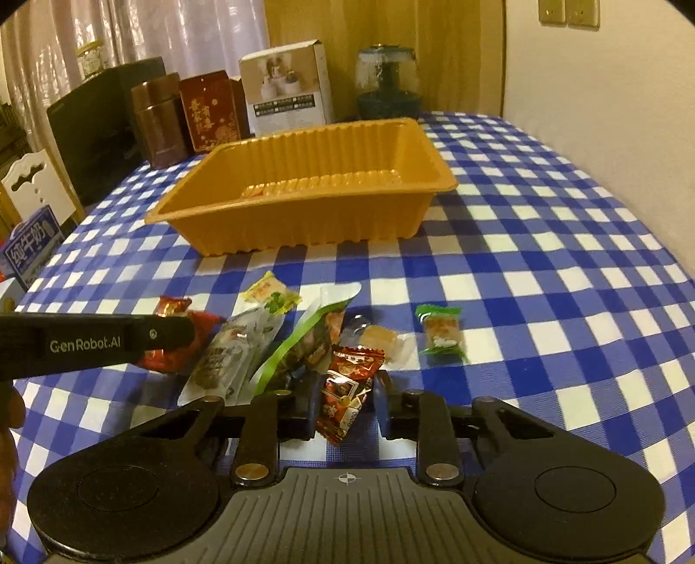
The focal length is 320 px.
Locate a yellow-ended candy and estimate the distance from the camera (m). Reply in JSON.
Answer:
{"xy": [269, 295], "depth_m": 0.238}

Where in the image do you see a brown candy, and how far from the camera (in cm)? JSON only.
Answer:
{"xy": [378, 339], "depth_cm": 20.1}

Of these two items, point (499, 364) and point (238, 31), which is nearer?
point (499, 364)

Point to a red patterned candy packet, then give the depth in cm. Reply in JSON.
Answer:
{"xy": [348, 391], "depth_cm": 14.0}

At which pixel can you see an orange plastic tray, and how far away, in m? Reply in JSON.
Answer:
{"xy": [304, 226], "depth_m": 0.277}

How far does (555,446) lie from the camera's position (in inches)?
2.27

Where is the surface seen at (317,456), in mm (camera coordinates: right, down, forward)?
(-16, 84, 159)

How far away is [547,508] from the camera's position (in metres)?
0.041

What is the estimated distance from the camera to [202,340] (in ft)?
0.654

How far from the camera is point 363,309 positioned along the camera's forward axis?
9.19 inches

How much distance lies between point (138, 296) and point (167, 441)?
0.899ft

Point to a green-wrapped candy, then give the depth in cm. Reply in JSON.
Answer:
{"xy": [441, 332], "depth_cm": 19.4}

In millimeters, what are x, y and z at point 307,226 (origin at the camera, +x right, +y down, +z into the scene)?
(-35, -65, 277)

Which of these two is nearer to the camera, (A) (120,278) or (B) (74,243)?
(A) (120,278)

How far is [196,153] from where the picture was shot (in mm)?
574

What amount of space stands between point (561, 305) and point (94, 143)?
1.111 m

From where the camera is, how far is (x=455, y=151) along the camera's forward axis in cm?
44.9

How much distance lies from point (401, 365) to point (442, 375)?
0.027 m

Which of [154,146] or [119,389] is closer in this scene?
[119,389]

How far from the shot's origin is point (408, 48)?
1.465 ft

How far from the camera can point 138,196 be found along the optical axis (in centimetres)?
47.2

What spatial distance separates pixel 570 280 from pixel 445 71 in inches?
23.00
